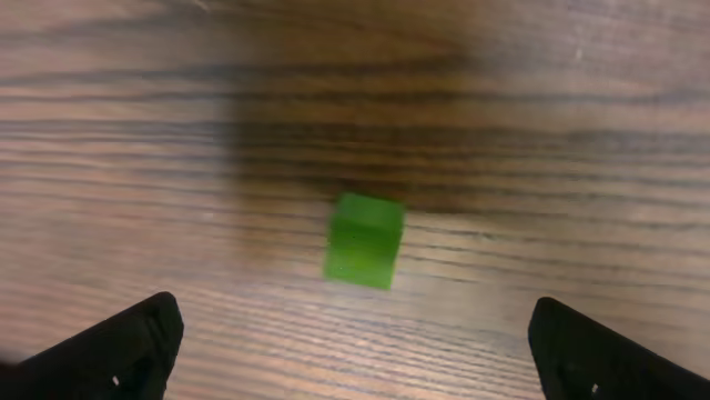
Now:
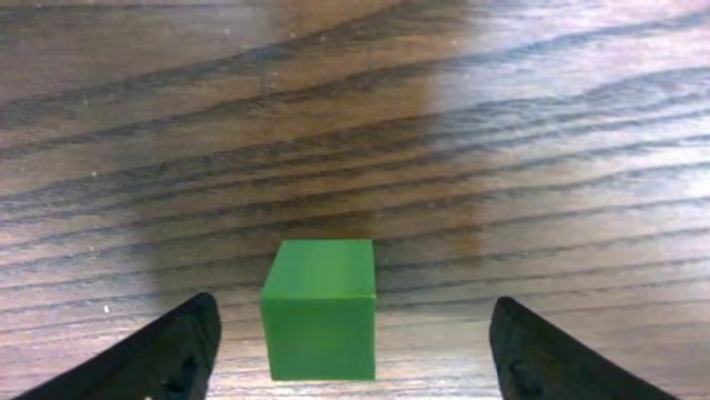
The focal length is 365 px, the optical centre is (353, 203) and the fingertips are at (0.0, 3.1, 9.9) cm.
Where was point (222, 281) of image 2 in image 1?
[293, 211]
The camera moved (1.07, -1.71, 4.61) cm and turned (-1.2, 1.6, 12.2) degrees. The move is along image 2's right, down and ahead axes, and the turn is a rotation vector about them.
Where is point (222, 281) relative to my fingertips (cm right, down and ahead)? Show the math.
In image 1: (293, 211)
Lens distortion: small
Without the rotation = (293, 211) rotated by (1.2, -1.6, -12.2) degrees = (285, 217)
Parallax in y = 217 - 281 = -64 px
Pixels from centre = 217 - 203 = 14 px
Depth = (focal length × move down - pixels from centre × move ahead) / parallax = (365 × (-1.71) - 14 × 4.61) / (-64) = (-624.15 - 64.54) / (-64) = -688.69 / (-64) = 10.8 cm
Right of the camera = (x - centre x) × depth / focal length = (222 - 353) × 10.8 / 365 = -3.9 cm
Down from the camera = (y - centre y) × depth / focal length = (281 - 203) × 10.8 / 365 = 2.3 cm
From the fingertips = (right, down, depth) - fingertips = (-3.9, 2.3, 10.8) - (0.0, 3.1, 9.9) = (-3.9, -0.8, 0.9) cm
If I closed now, would that point be between the fingertips? maybe
